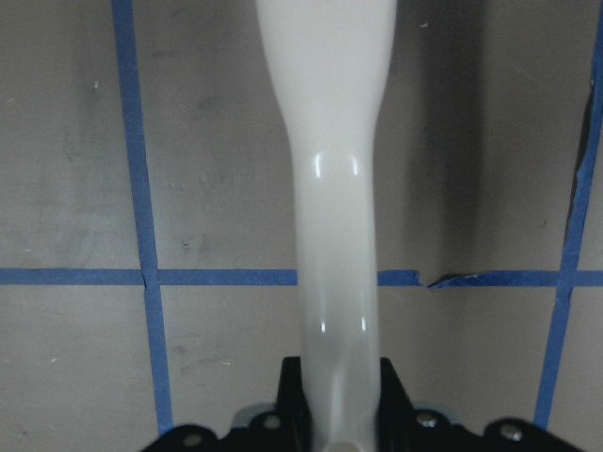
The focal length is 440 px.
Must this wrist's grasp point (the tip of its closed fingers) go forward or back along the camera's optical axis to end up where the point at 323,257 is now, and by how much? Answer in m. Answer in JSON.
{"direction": "back", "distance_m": 0.036}

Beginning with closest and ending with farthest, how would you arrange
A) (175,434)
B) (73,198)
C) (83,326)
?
(175,434)
(73,198)
(83,326)

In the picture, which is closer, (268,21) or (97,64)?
(268,21)

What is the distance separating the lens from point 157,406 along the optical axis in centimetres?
27.5

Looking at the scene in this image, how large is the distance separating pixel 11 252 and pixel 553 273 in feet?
1.011

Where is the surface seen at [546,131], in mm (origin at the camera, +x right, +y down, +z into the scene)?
(127, -50, 226)

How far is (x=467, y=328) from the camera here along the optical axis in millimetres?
258

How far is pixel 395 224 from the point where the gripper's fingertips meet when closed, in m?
0.108

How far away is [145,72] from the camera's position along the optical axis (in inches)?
8.67

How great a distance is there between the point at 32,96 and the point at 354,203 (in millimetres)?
193

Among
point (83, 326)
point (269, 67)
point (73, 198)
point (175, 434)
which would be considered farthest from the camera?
point (83, 326)

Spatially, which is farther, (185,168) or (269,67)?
(185,168)

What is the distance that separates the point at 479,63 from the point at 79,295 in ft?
0.827

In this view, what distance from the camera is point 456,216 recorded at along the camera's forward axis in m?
0.240

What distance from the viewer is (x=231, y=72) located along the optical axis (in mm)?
220

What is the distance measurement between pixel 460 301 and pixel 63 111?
0.788 ft

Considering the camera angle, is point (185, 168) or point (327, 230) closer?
point (327, 230)

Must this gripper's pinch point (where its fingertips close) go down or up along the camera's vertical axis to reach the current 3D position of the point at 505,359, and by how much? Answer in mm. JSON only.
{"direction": "down", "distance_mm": 22}

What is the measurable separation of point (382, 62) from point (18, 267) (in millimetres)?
235

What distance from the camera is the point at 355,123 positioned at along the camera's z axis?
12.3 cm

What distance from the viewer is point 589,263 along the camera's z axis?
0.807 feet

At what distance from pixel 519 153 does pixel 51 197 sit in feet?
0.828

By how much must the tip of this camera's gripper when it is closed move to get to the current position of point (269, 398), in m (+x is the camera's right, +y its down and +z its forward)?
(-0.033, 0.049, 0.113)

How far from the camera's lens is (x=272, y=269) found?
24.9 centimetres

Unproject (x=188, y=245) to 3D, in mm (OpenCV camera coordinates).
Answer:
(-64, 10, 246)

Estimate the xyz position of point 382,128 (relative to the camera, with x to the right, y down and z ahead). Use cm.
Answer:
(4.1, -5.2, 22.7)

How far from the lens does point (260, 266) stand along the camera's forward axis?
24.9 cm
